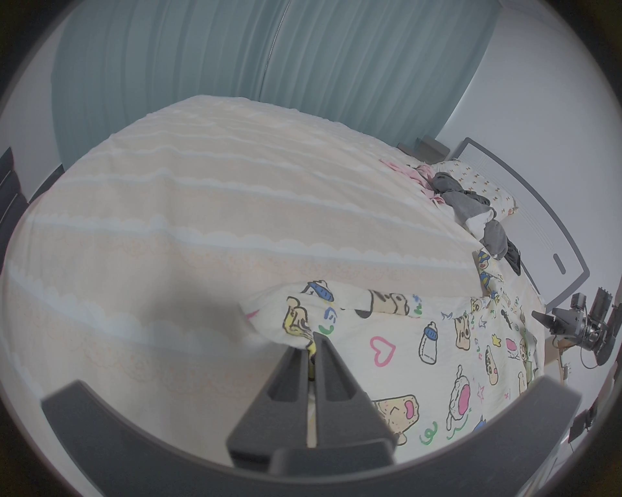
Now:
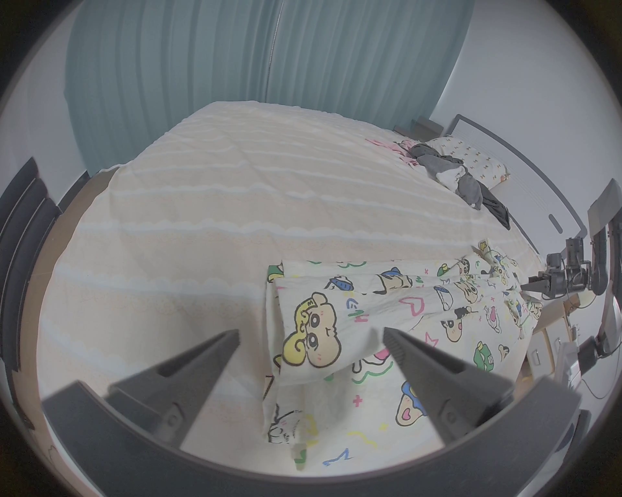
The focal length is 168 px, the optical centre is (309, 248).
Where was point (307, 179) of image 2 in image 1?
[295, 279]
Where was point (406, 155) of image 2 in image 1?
[427, 186]
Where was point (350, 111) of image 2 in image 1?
[354, 122]
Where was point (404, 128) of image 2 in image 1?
[408, 146]
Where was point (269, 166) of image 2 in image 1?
[212, 231]
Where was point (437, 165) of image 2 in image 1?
[467, 208]
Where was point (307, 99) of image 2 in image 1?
[307, 103]
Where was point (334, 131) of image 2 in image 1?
[341, 145]
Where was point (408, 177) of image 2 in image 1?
[441, 228]
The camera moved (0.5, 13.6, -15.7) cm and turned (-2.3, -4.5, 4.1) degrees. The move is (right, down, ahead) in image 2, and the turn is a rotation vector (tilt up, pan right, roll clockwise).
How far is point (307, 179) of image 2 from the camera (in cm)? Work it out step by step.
Match in image 1: (295, 279)
Lens distortion: small
Corrected for the turn = (295, 279) rotated by (2.3, 4.5, -4.1) degrees = (310, 272)
Disparity in y = 272 - 179 = 93 px
Pixels from centre = 272 - 248 = 24 px
Depth = (focal length * move down - pixels from centre * move ahead) / disparity = (168 * 13.6 - 24 * (-15.7)) / 93 = (2284.8 - (-376.8)) / 93 = 2661.6 / 93 = 28.6 cm
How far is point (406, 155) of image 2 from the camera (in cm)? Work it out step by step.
Match in image 1: (427, 186)
Lens distortion: too large to triangulate
Depth by eye: about 59.6 cm
